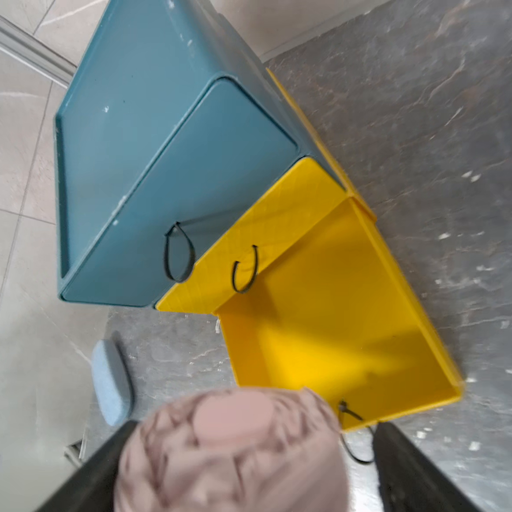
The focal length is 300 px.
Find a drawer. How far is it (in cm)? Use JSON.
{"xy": [306, 193], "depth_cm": 22.2}
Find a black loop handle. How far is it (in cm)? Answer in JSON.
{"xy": [177, 226], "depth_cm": 19.7}
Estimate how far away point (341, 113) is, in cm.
35.4
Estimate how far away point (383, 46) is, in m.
0.335
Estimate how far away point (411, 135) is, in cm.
29.8
